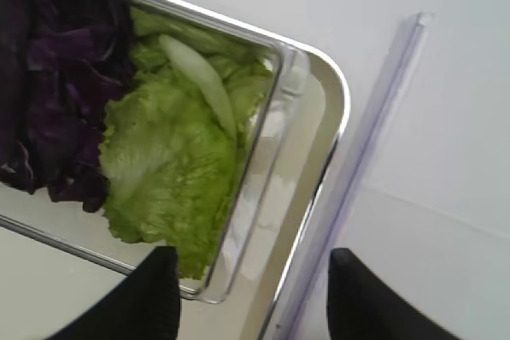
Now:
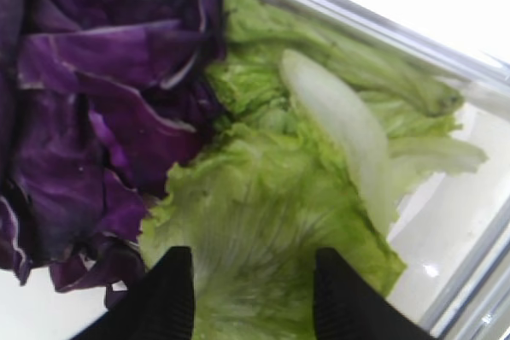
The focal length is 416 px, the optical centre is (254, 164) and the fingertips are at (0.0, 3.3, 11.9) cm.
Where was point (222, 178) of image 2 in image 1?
[139, 109]
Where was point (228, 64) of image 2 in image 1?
[139, 48]
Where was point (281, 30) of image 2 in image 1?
[159, 25]
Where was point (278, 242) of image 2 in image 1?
[175, 147]
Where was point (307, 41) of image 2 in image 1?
[173, 30]
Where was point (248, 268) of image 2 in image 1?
[161, 165]
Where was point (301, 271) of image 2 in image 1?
[190, 161]
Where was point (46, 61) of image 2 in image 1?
[41, 52]
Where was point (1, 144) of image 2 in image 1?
[17, 103]
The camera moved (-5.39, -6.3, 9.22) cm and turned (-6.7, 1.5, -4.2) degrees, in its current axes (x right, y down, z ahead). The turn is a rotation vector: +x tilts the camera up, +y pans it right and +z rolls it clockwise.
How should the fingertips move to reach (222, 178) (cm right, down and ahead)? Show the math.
Match in image 1: (139, 109)
Lens distortion: small
Corrected for the turn = (139, 109) rotated by (6.7, -1.5, 4.2) degrees = (131, 49)
Parallax in y = 49 − 178 = -129 px
Pixels from centre = 49 − 164 = -115 px
Depth = (focal length × move down − pixels from centre × move ahead) / parallax = (416 × (-6.3) − (-115) × 9.22) / (-129) = (-2620.8 − (-1060.3)) / (-129) = -1560.5 / (-129) = 12.1 cm
Right of the camera = (x − centre x) × depth / focal length = (222 − 254) × 12.1 / 416 = -0.9 cm
Down from the camera = (y − centre y) × depth / focal length = (178 − 164) × 12.1 / 416 = 0.4 cm
From the fingertips = (right, down, depth) − fingertips = (-0.9, 0.4, 12.1) − (0.0, 3.3, 11.9) = (-0.9, -2.9, 0.2) cm
If I closed now, would that point be between the fingertips? no
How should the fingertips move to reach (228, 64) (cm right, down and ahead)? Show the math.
Match in image 1: (139, 48)
Lens distortion: small
Corrected for the turn = (139, 48) rotated by (6.7, -1.5, 4.2) degrees = (133, -17)
Parallax in x = 133 − 228 = -95 px
Pixels from centre = 133 − 254 = -121 px
Depth = (focal length × move right − pixels from centre × move ahead) / parallax = (416 × (-5.39) − (-121) × 9.22) / (-95) = (-2242.24 − (-1115.62)) / (-95) = -1126.62 / (-95) = 11.9 cm
Right of the camera = (x − centre x) × depth / focal length = (228 − 254) × 11.9 / 416 = -0.7 cm
Down from the camera = (y − centre y) × depth / focal length = (64 − 164) × 11.9 / 416 = -2.9 cm
From the fingertips = (right, down, depth) − fingertips = (-0.7, -2.9, 11.9) − (0.0, 3.3, 11.9) = (-0.7, -6.2, 0.0) cm
If I closed now, would that point be between the fingertips? no
